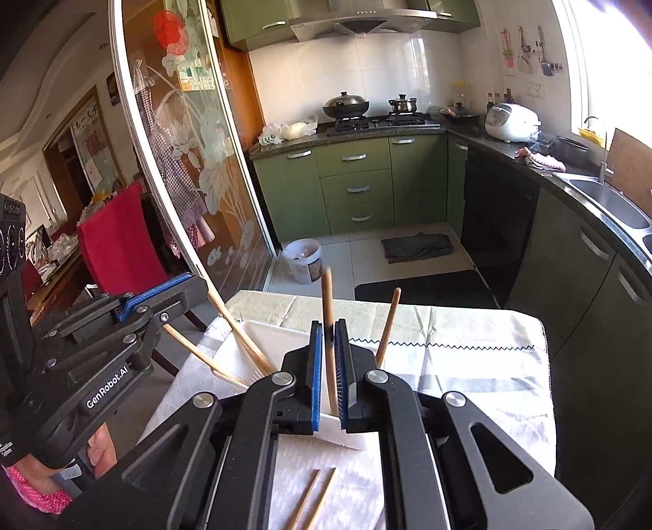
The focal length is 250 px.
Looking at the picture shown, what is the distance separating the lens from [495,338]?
308 mm

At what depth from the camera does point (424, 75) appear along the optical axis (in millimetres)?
1438

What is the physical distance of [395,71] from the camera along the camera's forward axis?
1.45 metres

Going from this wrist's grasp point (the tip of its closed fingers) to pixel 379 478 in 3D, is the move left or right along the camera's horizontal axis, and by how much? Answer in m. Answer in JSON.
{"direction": "right", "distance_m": 0.062}

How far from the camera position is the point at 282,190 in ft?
5.24

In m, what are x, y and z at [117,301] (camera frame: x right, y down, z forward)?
(-0.130, 0.020, 0.117)

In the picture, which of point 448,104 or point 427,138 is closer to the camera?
point 427,138

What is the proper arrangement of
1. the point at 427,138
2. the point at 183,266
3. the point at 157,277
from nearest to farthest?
the point at 157,277 < the point at 427,138 < the point at 183,266

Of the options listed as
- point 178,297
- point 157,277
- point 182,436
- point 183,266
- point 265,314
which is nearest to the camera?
point 182,436

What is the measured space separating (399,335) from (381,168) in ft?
4.49

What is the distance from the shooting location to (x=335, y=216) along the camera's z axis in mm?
1725

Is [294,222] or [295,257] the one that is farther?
[294,222]

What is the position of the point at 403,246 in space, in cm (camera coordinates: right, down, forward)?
(54.9, -15.4, 167.9)

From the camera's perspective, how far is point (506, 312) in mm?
337

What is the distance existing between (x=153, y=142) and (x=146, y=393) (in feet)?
4.39

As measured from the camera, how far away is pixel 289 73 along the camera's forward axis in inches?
59.11

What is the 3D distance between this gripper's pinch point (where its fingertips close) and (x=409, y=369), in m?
0.24

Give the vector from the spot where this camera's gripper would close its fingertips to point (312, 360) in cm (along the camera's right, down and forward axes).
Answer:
(-0.6, -0.2, -3.8)

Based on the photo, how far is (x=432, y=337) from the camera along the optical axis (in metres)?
0.34

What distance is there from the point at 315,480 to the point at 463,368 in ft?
0.79

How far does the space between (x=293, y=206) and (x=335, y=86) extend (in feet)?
3.38

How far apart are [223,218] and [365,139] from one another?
94.4cm

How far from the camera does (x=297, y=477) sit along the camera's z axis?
0.730 ft

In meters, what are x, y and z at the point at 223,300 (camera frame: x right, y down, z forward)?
(-0.446, 0.140, 1.050)

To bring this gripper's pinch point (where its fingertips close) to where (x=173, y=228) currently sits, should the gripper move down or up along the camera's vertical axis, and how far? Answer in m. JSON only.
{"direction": "up", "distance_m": 0.176}

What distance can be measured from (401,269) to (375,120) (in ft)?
3.46
